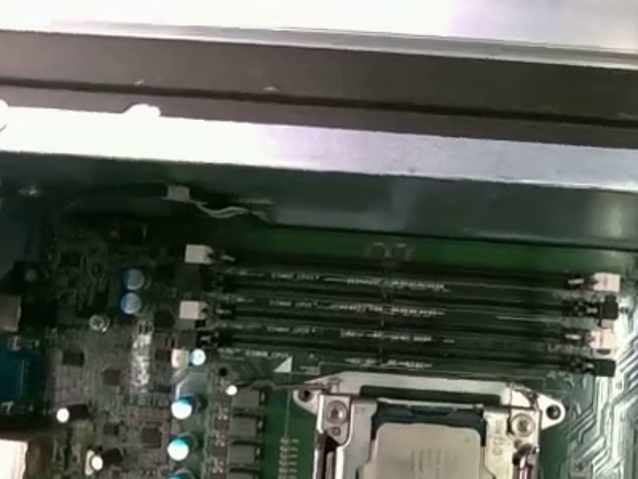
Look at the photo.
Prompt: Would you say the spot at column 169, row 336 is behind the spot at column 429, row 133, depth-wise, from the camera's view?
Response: yes

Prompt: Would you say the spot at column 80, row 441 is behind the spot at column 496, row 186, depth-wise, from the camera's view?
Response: yes

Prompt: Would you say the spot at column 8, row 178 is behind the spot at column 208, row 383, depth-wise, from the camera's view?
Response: no

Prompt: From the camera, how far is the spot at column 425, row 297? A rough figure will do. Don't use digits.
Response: two hundred thirty-seven millimetres

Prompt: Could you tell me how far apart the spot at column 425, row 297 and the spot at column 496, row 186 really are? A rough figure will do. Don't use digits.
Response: one hundred forty-four millimetres

